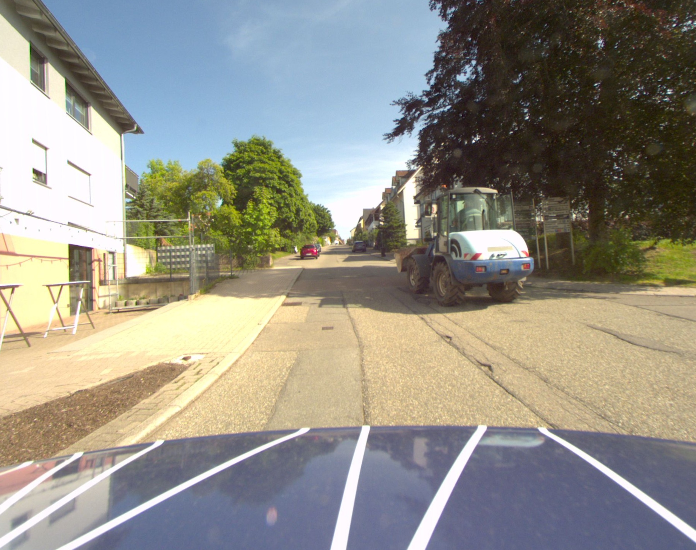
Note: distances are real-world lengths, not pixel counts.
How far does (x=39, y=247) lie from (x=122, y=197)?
7.09 metres

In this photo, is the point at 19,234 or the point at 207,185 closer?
the point at 19,234

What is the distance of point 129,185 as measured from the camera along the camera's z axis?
1791 cm

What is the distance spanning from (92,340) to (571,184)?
41.4 feet

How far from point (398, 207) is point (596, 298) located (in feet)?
130

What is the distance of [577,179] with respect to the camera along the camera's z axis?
9011 millimetres

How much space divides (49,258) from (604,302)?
617 inches

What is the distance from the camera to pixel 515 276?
21.3 ft

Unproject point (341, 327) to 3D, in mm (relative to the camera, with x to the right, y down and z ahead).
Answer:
(-116, 1027, 6914)

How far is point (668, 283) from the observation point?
32.2 feet

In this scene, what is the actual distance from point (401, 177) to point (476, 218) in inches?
1550

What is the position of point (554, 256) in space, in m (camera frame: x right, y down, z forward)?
(8.89, -0.79, 14.20)

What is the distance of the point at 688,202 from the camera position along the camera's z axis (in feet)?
30.2

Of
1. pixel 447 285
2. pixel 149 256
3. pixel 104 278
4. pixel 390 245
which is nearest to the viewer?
pixel 447 285

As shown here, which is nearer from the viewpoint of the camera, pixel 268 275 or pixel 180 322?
pixel 180 322

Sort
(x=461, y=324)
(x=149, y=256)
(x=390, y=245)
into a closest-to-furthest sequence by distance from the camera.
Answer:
(x=461, y=324)
(x=149, y=256)
(x=390, y=245)

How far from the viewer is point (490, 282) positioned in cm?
643

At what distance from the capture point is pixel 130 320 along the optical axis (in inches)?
434

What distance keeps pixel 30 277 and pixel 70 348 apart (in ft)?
16.3

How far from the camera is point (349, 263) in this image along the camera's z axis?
26.4 meters

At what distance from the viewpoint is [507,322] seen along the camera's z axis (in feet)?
22.0

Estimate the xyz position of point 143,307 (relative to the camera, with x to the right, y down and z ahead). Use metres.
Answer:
(-7.13, 1.09, 12.57)
